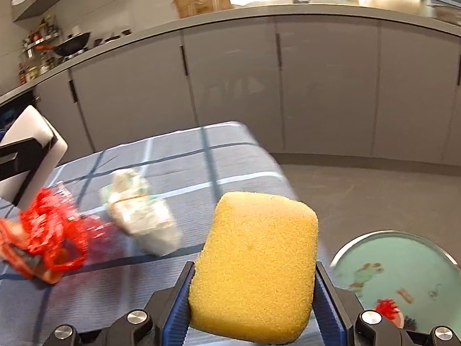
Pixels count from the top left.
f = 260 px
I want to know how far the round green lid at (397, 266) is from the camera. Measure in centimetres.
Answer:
37.9 centimetres
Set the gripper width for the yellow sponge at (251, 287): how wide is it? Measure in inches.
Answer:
2.0 inches
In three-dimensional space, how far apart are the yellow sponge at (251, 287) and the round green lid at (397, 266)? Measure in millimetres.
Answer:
378 millimetres
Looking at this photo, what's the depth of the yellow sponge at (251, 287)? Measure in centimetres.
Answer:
9.9 centimetres
